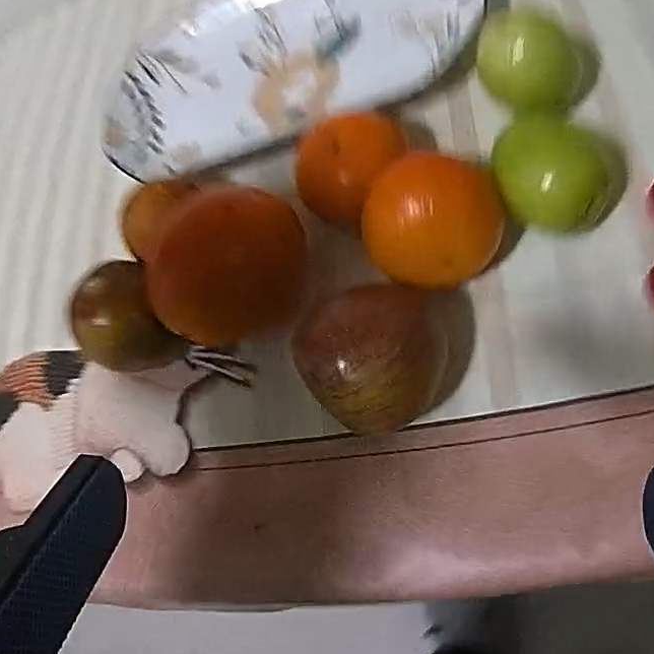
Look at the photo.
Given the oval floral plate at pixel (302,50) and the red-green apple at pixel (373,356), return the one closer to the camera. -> the red-green apple
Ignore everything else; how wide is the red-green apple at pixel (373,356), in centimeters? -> 6.2 cm
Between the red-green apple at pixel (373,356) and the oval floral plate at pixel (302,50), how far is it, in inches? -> 9.3 in
